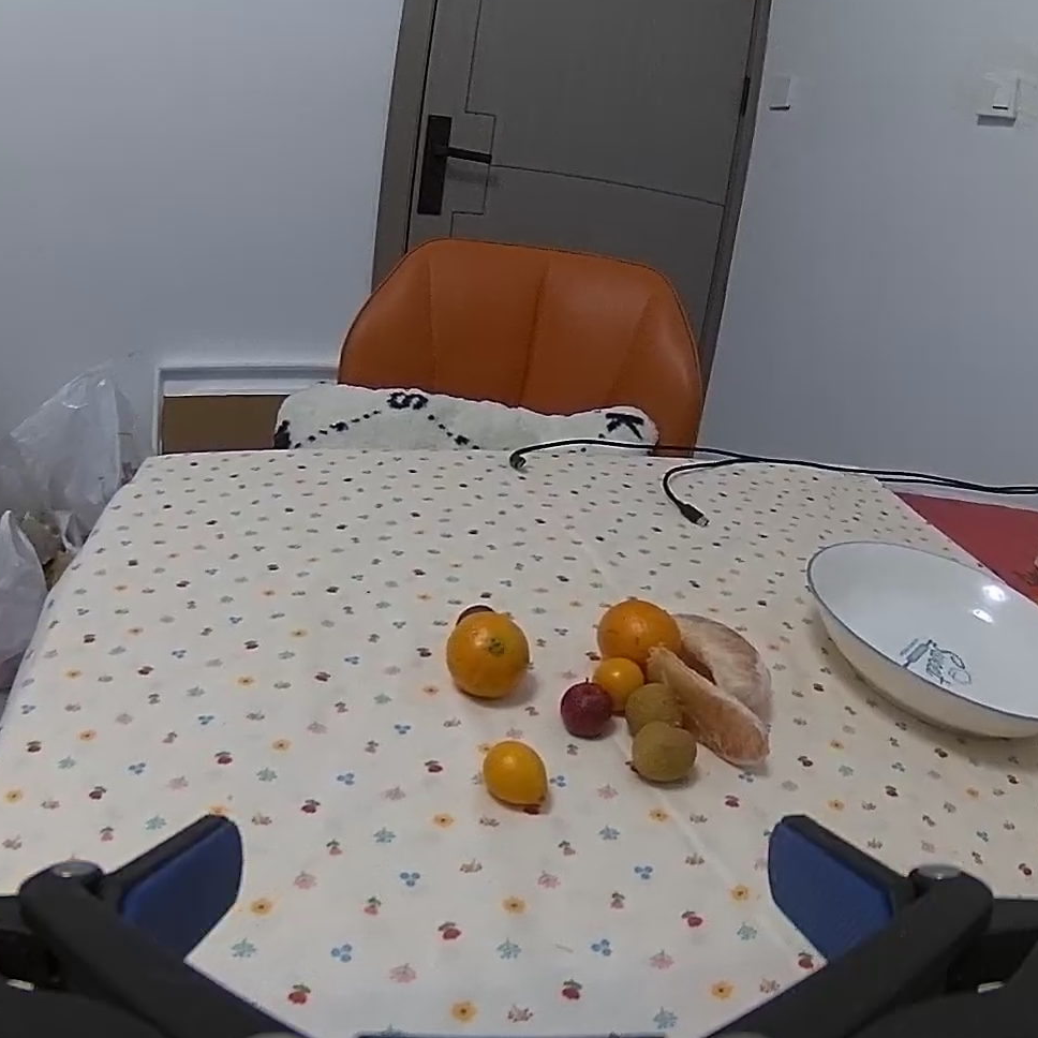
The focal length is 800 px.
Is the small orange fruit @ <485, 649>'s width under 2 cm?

no

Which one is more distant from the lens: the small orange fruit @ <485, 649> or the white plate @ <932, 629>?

the white plate

